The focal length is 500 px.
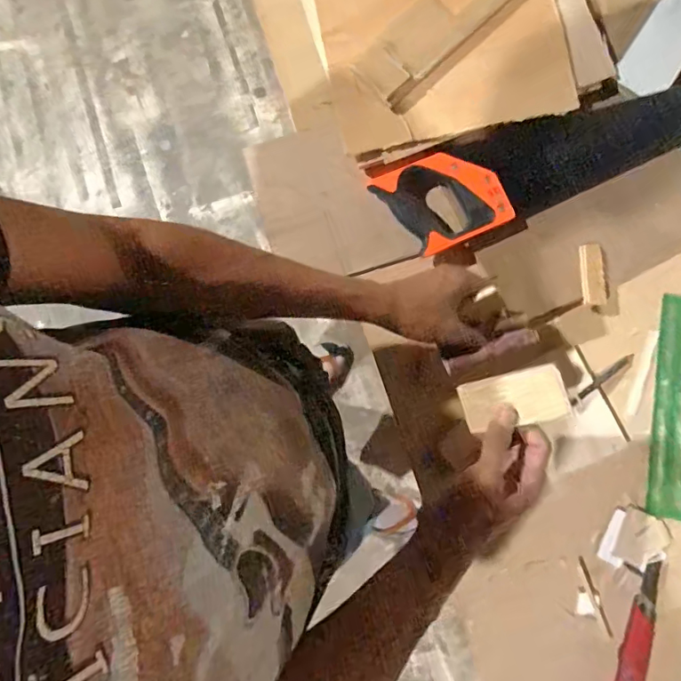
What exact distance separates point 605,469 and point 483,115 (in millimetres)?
433

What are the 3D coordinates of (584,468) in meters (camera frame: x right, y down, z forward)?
(0.277, 0.139, 0.577)

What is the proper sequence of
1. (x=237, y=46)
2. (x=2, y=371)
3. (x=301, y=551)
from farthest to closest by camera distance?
1. (x=237, y=46)
2. (x=301, y=551)
3. (x=2, y=371)

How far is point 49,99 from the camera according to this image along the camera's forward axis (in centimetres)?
139.4

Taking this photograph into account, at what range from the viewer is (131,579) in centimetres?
24.3

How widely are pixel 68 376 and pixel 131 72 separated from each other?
1.43m

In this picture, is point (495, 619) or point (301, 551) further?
point (495, 619)

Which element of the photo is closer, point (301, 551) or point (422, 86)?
point (301, 551)

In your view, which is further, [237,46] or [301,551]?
[237,46]

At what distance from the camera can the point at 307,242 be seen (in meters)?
0.62

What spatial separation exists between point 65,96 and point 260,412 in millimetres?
1445

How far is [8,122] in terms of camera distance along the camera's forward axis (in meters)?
1.41

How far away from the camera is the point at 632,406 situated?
0.58 meters

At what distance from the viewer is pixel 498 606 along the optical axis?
60.2 cm

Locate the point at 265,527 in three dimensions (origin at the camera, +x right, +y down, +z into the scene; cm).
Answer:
(-4.5, 11.2, 33.6)

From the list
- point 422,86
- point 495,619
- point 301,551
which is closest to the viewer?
point 301,551

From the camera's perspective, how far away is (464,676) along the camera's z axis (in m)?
1.31

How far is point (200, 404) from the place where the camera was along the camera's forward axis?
33.5 cm

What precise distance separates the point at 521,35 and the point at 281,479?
0.54 m

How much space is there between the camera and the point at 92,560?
224 mm

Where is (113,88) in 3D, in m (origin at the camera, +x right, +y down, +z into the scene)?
(-0.634, -0.715, 1.356)

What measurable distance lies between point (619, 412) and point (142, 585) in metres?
0.53

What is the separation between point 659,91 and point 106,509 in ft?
2.25
